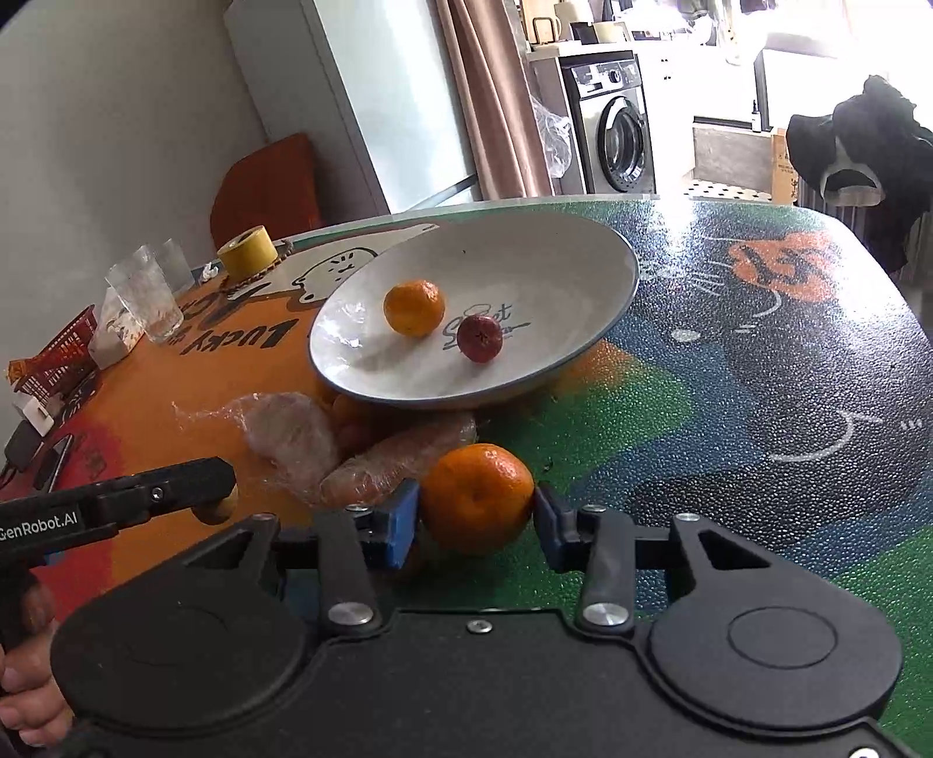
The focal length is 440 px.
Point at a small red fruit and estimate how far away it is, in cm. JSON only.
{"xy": [481, 333], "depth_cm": 23.6}
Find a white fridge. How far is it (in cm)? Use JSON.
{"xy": [357, 74], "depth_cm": 79.5}
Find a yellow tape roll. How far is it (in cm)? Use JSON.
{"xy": [248, 253], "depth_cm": 51.4}
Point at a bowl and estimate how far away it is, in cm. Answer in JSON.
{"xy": [555, 277], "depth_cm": 28.3}
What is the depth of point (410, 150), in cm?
98.0
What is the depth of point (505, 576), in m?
0.157
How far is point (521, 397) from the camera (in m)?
0.227
